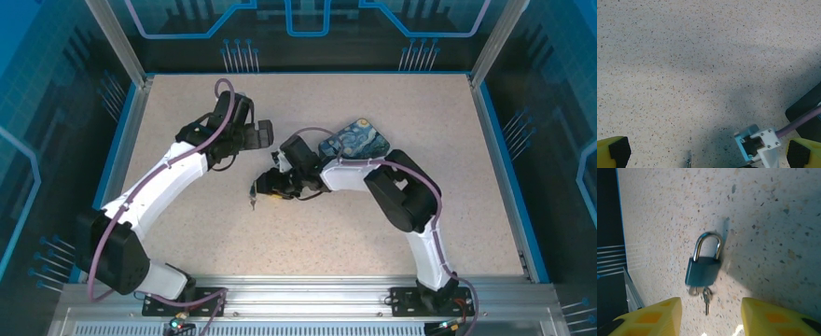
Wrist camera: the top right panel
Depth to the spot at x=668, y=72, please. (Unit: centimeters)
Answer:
29.7 cm
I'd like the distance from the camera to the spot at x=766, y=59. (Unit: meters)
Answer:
0.340 m
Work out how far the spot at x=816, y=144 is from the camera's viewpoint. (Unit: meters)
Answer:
0.080 m
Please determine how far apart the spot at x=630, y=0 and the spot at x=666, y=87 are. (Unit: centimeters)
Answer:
20.1 cm
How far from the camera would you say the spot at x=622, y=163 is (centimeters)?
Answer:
8.5 cm
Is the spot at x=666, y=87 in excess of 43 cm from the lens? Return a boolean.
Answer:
false
